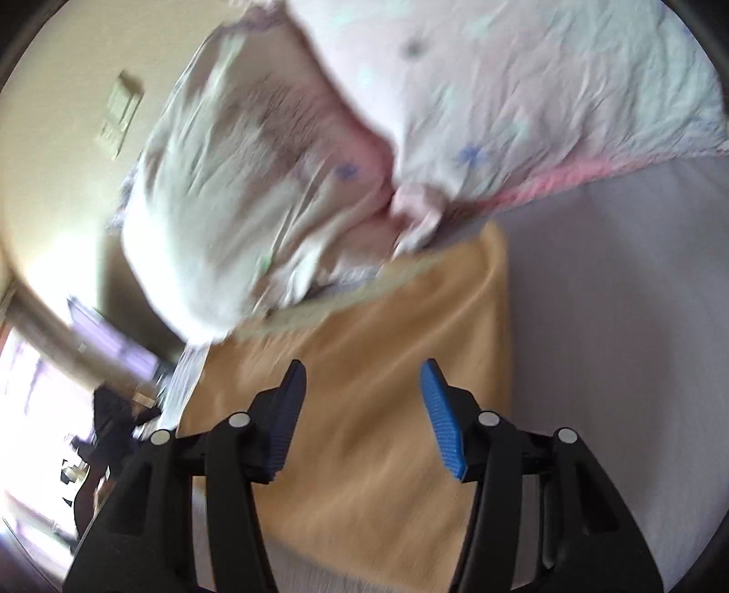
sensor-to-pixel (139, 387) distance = 1961mm
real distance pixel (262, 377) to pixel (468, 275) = 249mm
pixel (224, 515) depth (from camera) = 41mm
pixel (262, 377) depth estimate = 305mm
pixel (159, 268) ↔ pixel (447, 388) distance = 430mm
